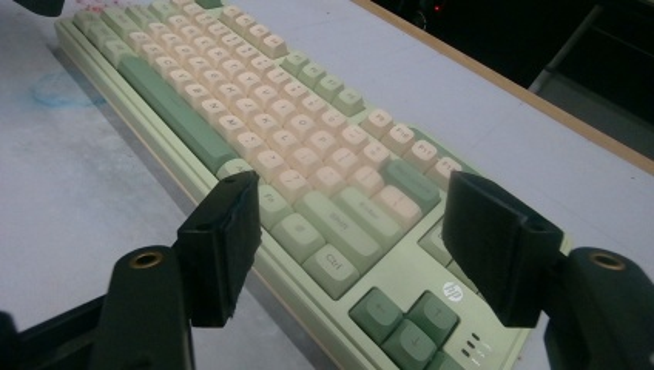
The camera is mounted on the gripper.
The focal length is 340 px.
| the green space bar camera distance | 8 in. |
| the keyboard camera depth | 9 in. |
